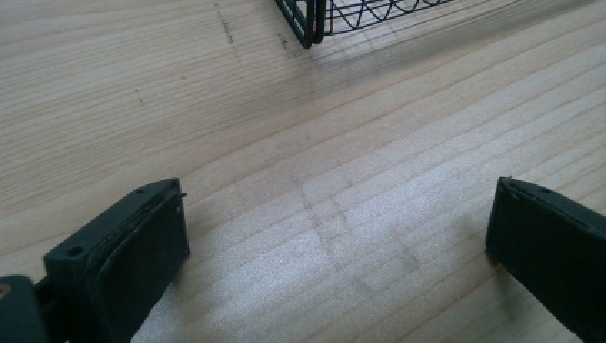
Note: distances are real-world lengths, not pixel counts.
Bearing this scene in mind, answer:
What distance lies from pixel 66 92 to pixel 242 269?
0.111 metres

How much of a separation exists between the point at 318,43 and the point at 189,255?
0.319 ft

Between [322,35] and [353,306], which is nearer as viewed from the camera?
[353,306]

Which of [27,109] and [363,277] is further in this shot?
[27,109]

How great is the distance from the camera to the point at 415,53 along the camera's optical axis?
0.451 ft

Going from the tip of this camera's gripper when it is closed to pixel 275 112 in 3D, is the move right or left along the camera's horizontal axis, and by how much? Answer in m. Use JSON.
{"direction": "left", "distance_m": 0.021}

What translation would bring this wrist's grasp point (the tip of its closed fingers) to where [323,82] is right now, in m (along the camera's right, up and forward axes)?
(-0.001, 0.045, 0.018)

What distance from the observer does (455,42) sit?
0.459 feet

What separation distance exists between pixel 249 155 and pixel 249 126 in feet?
0.042

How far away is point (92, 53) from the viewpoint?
14.3 centimetres

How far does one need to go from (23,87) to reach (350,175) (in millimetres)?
146

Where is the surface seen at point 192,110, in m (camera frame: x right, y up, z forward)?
(-0.045, 0.025, 0.127)

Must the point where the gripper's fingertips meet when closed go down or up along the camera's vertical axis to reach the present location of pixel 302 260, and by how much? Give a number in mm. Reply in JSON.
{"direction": "down", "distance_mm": 21}

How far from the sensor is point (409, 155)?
115 millimetres

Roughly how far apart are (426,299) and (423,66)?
0.311 ft

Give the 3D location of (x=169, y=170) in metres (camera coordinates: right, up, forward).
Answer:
(-0.050, 0.000, 0.115)

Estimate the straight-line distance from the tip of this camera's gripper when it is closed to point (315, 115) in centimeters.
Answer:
3.2

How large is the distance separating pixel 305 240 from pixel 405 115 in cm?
6.4

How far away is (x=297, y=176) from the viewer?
0.112 meters

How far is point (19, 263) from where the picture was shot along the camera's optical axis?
0.100 metres

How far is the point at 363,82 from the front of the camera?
131mm

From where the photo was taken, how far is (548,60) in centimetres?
13.3

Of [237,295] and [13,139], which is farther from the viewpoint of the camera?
[13,139]

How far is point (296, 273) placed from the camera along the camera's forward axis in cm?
9.7

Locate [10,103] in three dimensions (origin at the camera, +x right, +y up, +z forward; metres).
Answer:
(-0.124, 0.029, 0.130)
